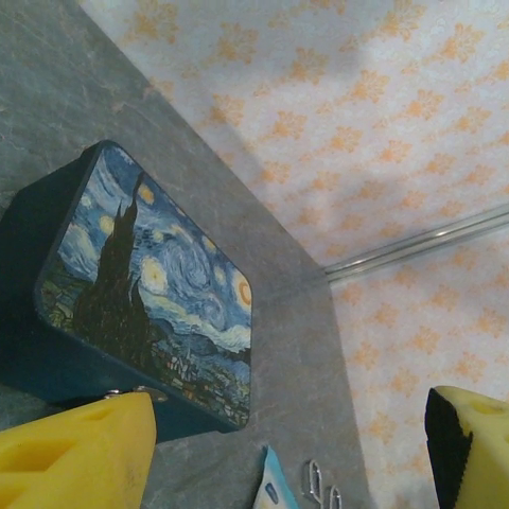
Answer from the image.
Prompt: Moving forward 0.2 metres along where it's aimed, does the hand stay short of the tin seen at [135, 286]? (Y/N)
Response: N

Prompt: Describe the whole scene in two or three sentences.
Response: A dark teal box with a swirling night-sky painting on its lid sits on a grey, stone-patterned surface, with a pale surface covered in orange flowers beyond it. A blue and white item and the metal loops of what look like scissor handles are partly visible at the bottom, and a metallic strip runs across the floral area. Yellow gripper fingers show at the lower left and lower right edges.

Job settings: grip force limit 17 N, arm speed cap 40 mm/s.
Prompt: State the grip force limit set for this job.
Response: 17 N

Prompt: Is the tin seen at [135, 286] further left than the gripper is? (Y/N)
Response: Y

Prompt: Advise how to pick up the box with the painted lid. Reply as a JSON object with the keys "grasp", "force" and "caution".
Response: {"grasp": "close the fingers on two opposite sides of the box body", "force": "gentle but firm", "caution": "keep the box level and avoid pulling on the front clasp, in case the lid opens"}

